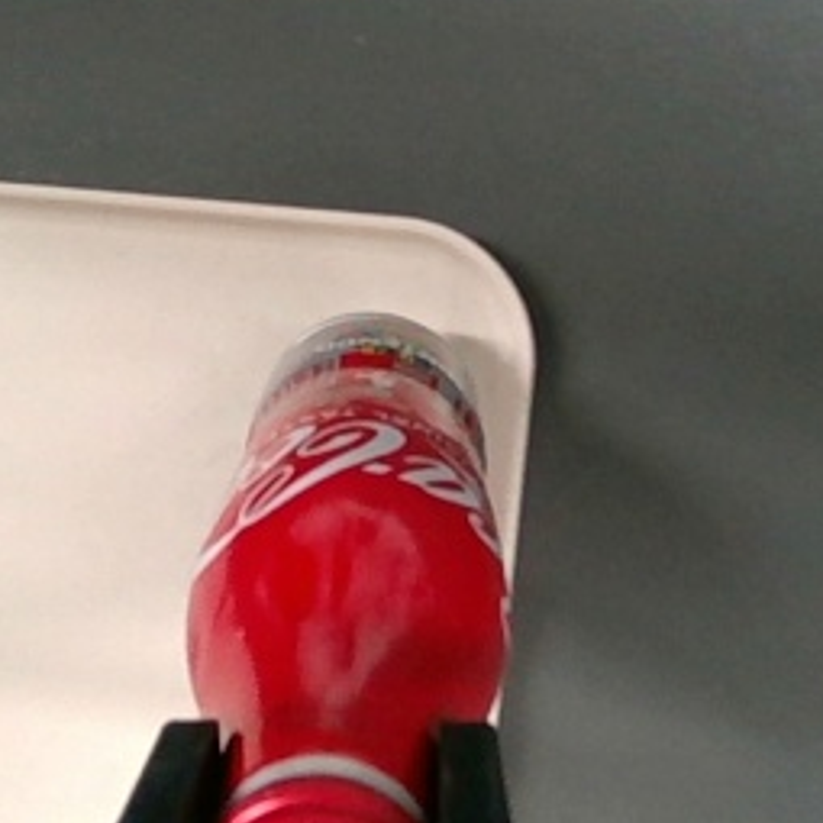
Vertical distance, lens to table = 12.7 inches
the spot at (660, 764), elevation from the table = 0.0 inches
